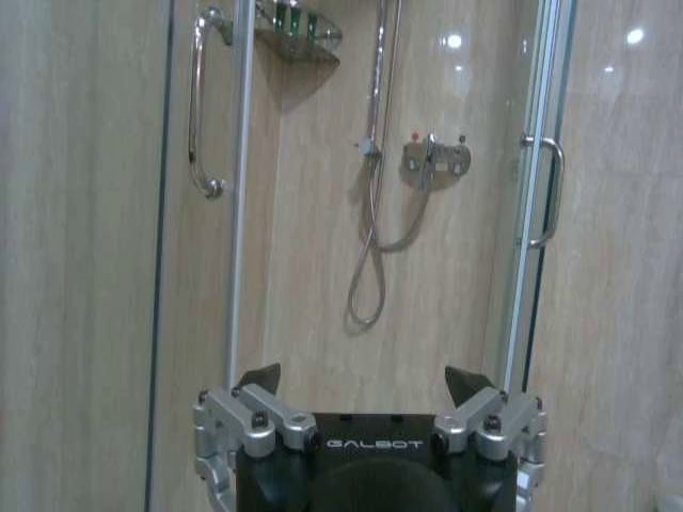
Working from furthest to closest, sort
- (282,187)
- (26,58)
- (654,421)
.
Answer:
1. (282,187)
2. (654,421)
3. (26,58)

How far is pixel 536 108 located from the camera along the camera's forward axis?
0.646 metres

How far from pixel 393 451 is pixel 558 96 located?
691mm

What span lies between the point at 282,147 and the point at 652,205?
1121mm

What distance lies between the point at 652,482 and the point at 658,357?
25.3 centimetres

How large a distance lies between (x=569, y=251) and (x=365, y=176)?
0.630 metres

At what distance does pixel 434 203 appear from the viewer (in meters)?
1.100

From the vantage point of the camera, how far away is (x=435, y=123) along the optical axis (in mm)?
1099

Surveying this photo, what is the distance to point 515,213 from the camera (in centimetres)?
68.3

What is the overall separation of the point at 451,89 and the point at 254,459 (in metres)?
1.110

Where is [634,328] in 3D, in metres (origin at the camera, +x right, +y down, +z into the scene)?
(0.778, 0.142, 0.937)

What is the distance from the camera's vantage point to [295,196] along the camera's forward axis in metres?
1.246

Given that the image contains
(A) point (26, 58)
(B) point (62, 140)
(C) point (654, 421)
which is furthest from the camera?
(C) point (654, 421)

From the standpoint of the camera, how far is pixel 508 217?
73.4 cm

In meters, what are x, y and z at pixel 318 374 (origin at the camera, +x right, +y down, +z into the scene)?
(-0.104, 0.309, 1.226)

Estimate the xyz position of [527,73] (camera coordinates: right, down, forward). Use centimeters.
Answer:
(37.2, -28.8, 71.5)

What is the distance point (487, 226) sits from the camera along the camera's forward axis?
1.052 m

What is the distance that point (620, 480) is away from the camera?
952 millimetres

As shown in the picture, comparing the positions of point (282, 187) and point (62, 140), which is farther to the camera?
point (282, 187)

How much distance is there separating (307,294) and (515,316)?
2.437 ft

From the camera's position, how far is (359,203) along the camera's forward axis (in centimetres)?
117.5

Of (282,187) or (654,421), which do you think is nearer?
(654,421)
